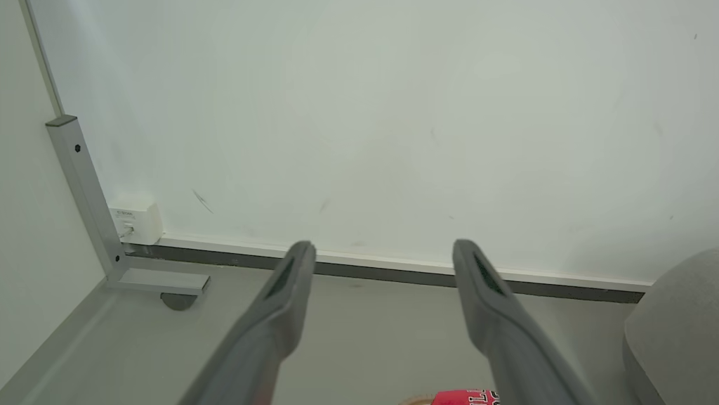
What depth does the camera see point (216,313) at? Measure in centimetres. Point (216,313) has a depth from the camera of 72 cm.
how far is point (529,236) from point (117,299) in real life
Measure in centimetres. The Euclidean distance from point (117,299) to point (529,236) measures 91 cm.
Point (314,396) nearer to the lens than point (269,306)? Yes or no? no
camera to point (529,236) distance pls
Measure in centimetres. From where the picture was taken, point (529,236) is about 75 cm away.
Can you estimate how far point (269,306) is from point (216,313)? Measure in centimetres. Between point (216,313) and point (269,306), the distance is 73 cm.
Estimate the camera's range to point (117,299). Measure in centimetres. Measured from the camera, point (117,299) is 73 cm away.
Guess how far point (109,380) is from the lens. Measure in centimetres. Point (109,380) sits 58 cm from the camera.
